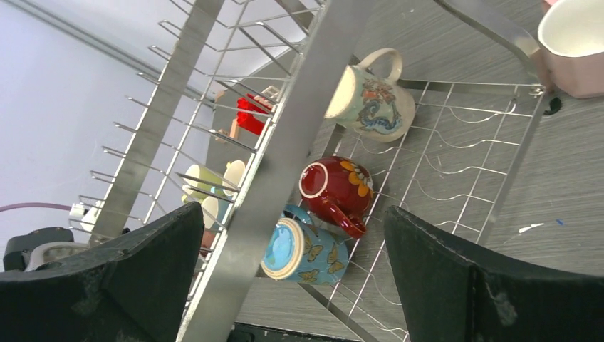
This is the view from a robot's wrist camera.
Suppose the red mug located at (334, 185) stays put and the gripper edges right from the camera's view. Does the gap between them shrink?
yes
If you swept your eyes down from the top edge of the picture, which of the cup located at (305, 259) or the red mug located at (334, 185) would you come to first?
the red mug
